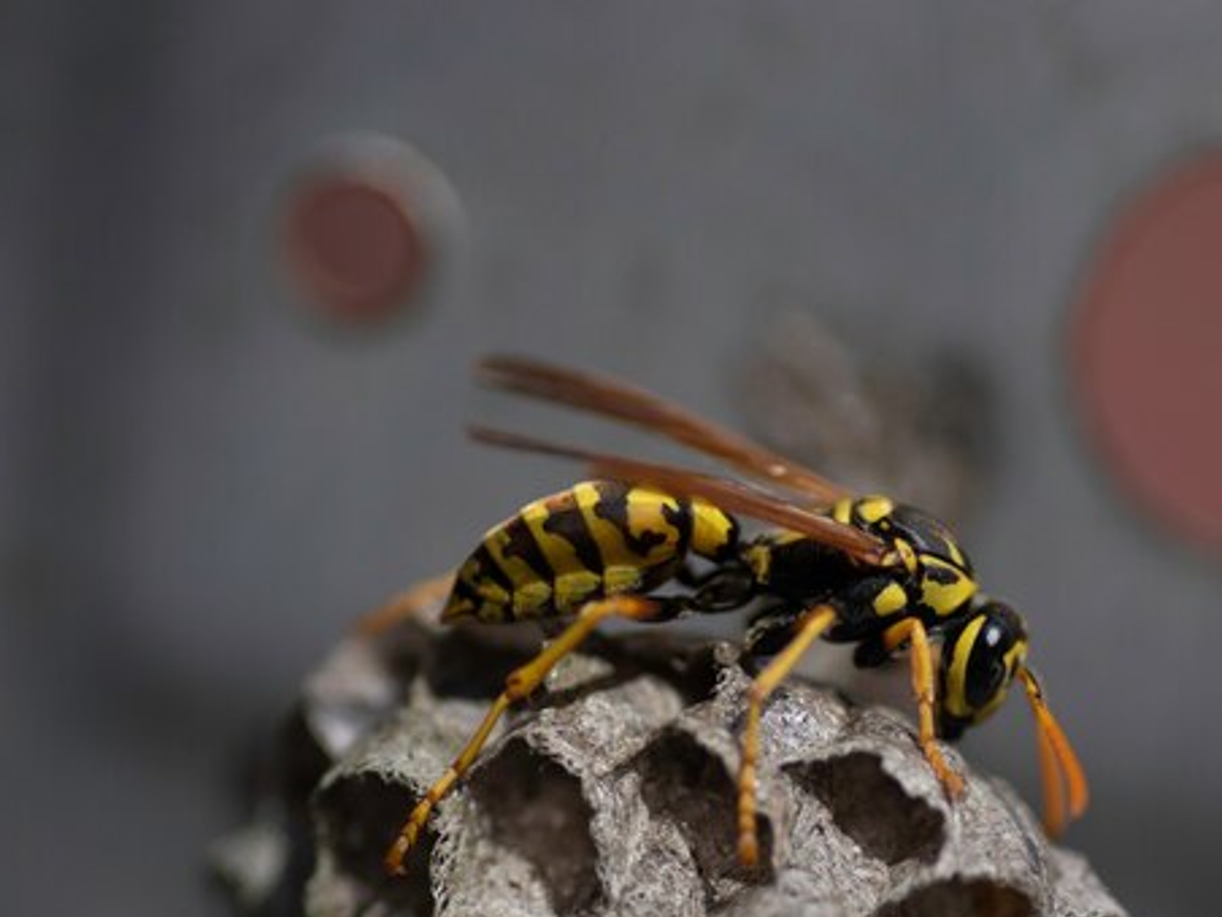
**Question:** Could you estimate how far the wasp near (734, 569) is from the camera? Measure in mm. A rough figure will do. Say it as you would aloud.
**Answer:** Seventy-six millimetres.

